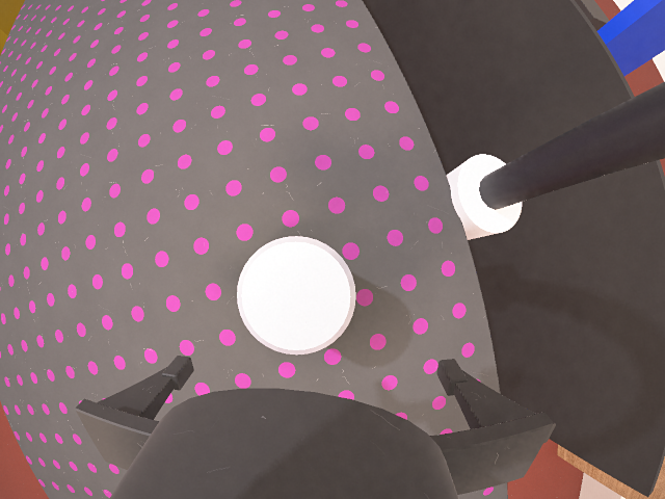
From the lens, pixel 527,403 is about 688 mm away.
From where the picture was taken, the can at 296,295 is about 177 mm away.
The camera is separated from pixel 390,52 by 317 mm.
